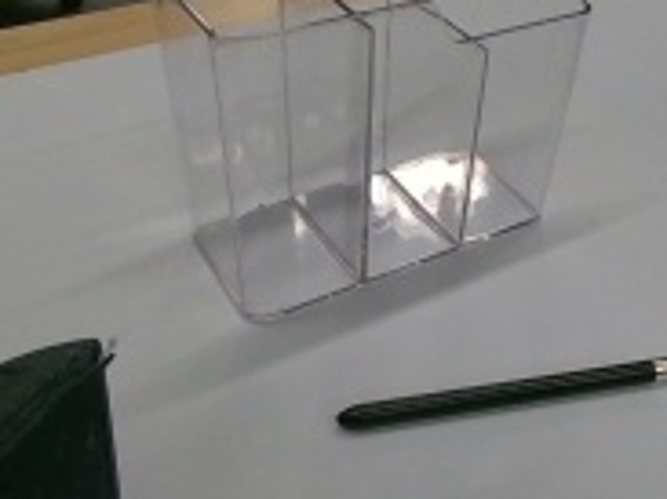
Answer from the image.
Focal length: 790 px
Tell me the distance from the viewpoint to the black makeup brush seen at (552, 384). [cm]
About 24.2cm.
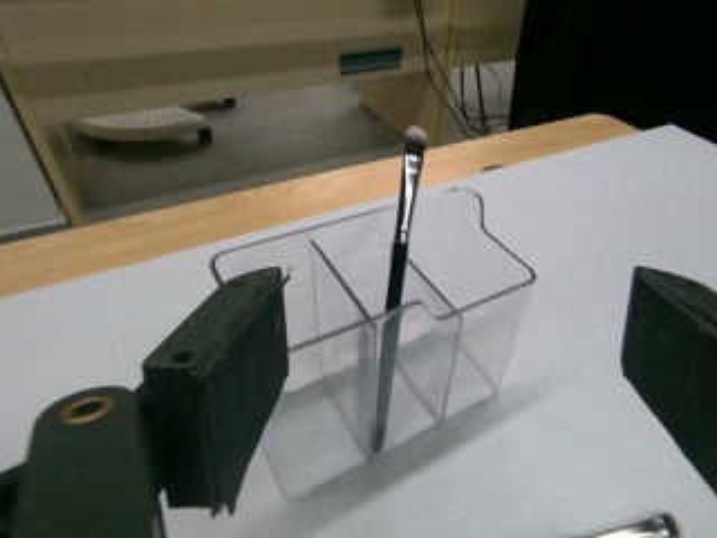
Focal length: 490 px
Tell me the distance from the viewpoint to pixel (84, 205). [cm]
About 152.0cm.
